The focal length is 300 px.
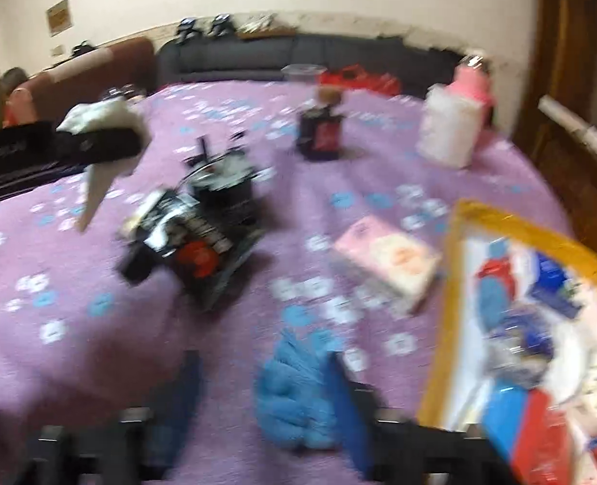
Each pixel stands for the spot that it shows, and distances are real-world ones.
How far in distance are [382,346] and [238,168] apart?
0.603ft

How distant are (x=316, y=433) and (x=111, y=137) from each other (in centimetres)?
19.2

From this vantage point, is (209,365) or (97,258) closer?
(209,365)

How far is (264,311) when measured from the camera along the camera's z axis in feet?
0.68

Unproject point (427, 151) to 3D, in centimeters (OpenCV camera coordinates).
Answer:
(19.7, -14.1, 40.6)

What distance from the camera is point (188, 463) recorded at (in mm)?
125

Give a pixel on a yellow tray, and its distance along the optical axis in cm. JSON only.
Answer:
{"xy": [453, 284], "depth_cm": 18.7}

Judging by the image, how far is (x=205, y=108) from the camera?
0.54 meters

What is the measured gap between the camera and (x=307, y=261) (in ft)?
0.80

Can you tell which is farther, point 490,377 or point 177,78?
point 177,78

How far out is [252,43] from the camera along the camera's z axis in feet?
4.23

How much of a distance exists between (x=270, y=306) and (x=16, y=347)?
0.23 meters

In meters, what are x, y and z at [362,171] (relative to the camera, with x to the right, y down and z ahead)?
(0.080, -0.089, 0.356)

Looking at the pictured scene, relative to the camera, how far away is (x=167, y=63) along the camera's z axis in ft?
4.52

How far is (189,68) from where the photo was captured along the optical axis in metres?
1.37

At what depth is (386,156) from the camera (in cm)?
39.4

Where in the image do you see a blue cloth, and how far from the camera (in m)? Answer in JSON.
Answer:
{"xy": [298, 391], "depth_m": 0.145}

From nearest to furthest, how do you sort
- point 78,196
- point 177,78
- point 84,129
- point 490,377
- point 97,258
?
point 84,129
point 490,377
point 97,258
point 78,196
point 177,78

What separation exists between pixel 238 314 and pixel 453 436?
16.5 centimetres
